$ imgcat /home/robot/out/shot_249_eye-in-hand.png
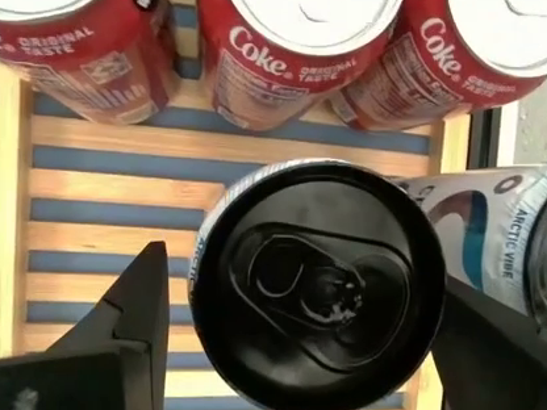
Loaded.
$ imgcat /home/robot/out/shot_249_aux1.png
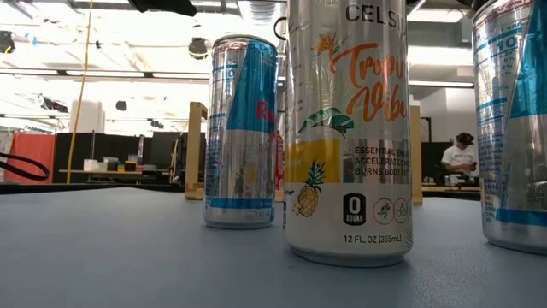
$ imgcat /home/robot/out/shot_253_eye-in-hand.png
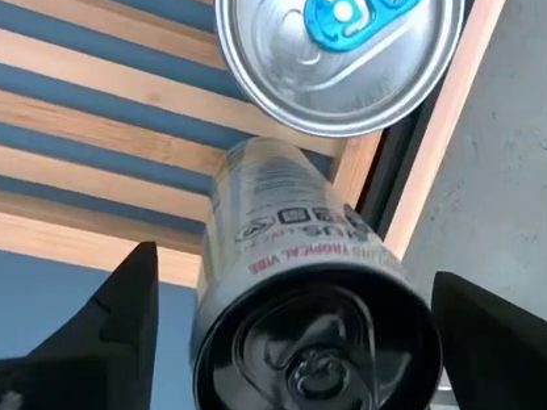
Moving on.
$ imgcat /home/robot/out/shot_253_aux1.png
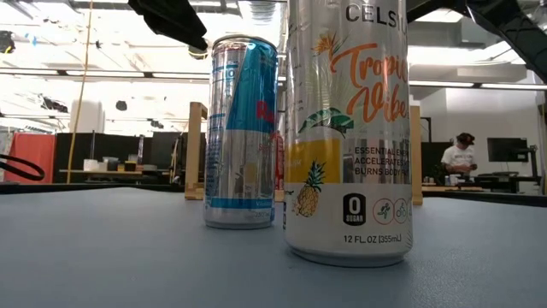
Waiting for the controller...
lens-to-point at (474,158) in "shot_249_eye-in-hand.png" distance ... 24.7 cm.
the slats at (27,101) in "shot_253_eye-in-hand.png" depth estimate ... 20.0 cm.
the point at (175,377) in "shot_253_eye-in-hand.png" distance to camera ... 26.3 cm.
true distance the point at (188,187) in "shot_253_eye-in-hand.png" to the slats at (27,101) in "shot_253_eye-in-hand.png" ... 8.3 cm.
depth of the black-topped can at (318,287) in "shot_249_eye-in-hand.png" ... 8.0 cm.
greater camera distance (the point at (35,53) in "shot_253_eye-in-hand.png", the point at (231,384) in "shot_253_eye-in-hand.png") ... The point at (35,53) in "shot_253_eye-in-hand.png".
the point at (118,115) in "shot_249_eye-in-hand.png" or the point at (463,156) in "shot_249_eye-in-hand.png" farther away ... The point at (463,156) in "shot_249_eye-in-hand.png".
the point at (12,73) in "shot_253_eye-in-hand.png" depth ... 19.7 cm.
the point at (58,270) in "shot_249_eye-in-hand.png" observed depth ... 21.6 cm.
